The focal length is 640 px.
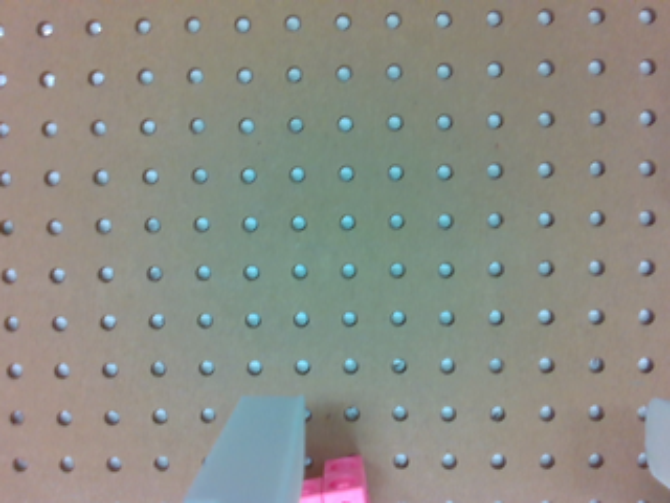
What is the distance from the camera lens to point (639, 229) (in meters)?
0.33

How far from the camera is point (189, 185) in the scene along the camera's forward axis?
0.33m

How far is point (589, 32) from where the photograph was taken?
1.058ft

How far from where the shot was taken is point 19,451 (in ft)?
1.12

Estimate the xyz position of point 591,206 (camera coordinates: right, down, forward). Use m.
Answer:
(0.129, -0.022, 0.328)

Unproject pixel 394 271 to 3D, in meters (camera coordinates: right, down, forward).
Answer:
(0.030, 0.011, 0.334)

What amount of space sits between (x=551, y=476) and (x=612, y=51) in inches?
8.62

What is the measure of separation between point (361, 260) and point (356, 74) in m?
0.10

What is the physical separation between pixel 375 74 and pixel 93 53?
0.14 metres

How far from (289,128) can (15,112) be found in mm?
140

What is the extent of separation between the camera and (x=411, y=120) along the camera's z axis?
327mm

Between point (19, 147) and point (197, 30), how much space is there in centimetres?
10.9

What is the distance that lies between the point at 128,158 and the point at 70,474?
0.17m

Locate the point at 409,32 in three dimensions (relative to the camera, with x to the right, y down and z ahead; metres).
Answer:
(0.037, -0.109, 0.324)

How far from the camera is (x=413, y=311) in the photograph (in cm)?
33.3

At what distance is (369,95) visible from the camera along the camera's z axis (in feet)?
1.07

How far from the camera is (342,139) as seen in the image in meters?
0.33

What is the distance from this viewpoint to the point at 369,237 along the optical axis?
13.03 inches
